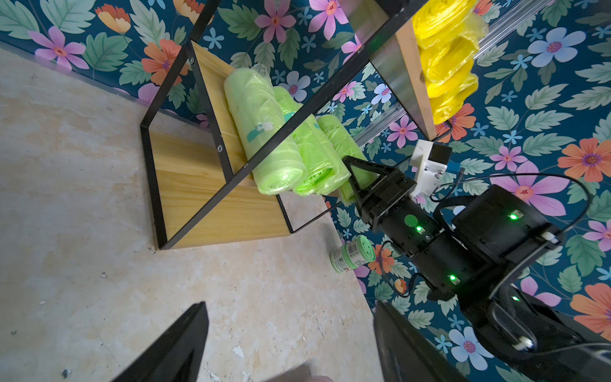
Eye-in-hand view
the light green roll at x=255, y=110 in-plane TCP correction: left: 4.1 cm, up: 5.9 cm
TCP approach offset of the light green roll at x=255, y=110: 16.9 cm
